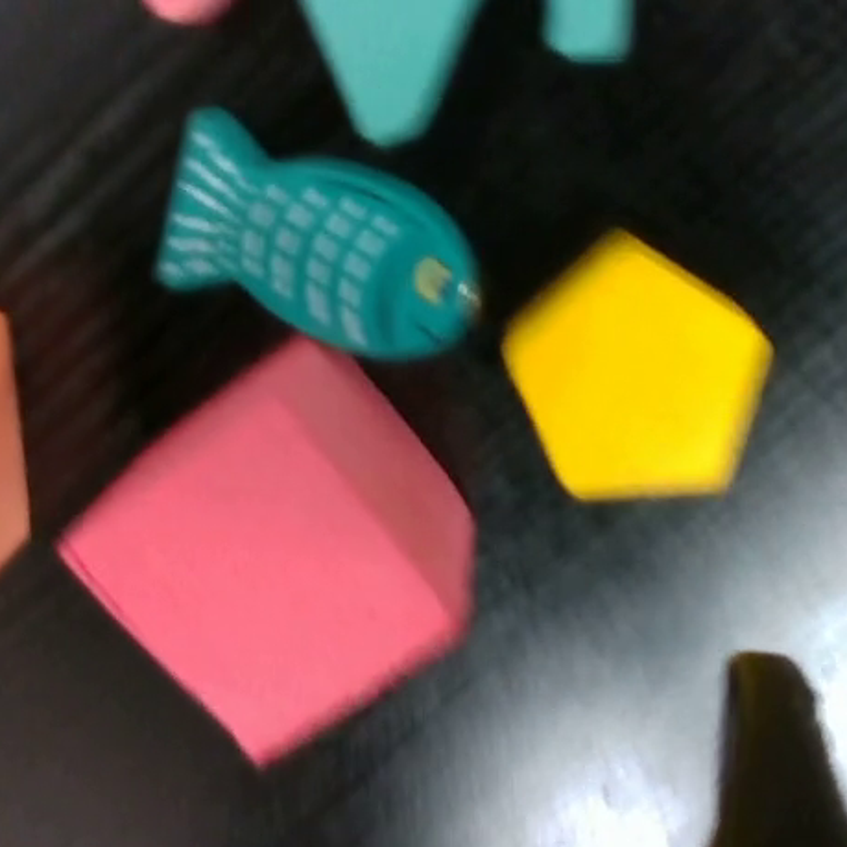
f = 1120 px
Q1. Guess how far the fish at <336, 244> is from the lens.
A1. The camera is 14.7 centimeters from the fish at <336, 244>.

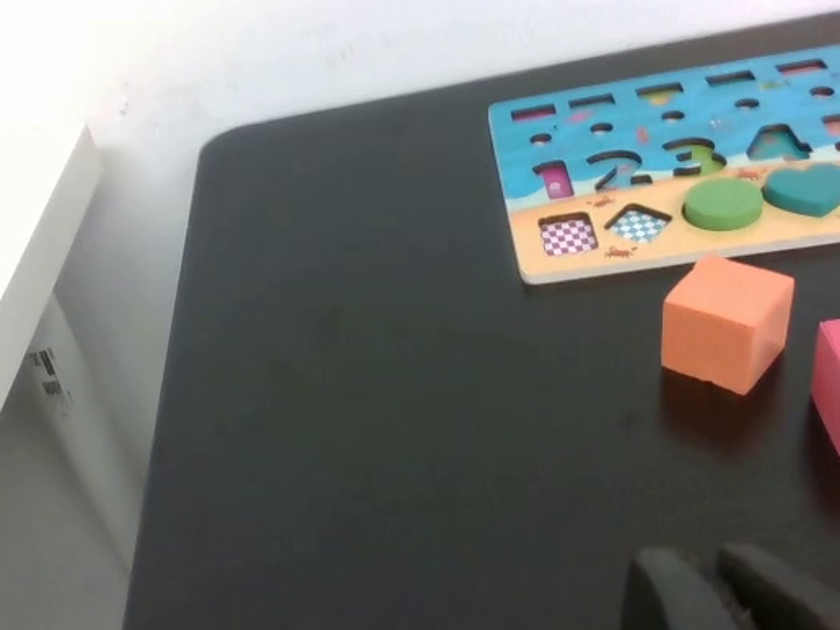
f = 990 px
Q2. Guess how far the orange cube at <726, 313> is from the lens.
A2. The camera is 37.3 centimeters from the orange cube at <726, 313>.

